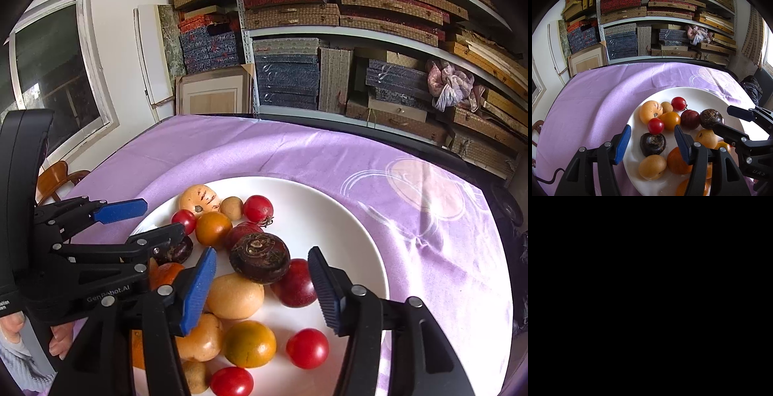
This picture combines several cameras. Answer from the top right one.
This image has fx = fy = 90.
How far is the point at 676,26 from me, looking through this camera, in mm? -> roughly 837 millimetres
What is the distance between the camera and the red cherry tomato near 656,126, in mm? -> roughly 139 millimetres
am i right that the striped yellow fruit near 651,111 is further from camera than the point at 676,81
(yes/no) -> no
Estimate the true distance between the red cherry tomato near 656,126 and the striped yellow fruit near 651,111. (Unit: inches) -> roughly 1.2 inches
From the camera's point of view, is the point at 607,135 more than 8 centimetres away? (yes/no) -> yes
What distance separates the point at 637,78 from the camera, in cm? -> roughly 30.0 centimetres
